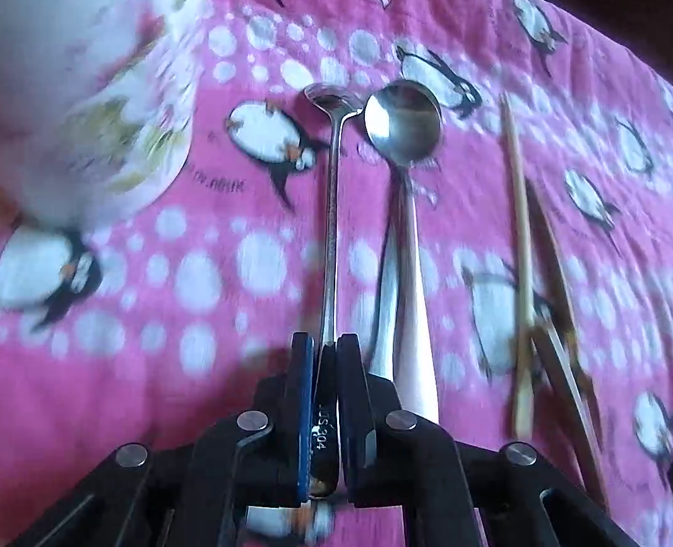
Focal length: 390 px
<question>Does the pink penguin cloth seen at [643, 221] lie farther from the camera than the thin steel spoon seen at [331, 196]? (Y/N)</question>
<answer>Y</answer>
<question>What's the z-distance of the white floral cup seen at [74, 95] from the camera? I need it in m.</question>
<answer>0.07 meters</answer>
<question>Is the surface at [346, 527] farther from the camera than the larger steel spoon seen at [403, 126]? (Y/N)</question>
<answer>N</answer>
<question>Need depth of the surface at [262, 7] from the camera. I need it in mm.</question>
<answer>186 millimeters</answer>
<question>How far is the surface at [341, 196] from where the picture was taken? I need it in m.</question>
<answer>0.16 meters</answer>
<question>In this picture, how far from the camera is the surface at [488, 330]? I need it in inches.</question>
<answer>6 inches</answer>
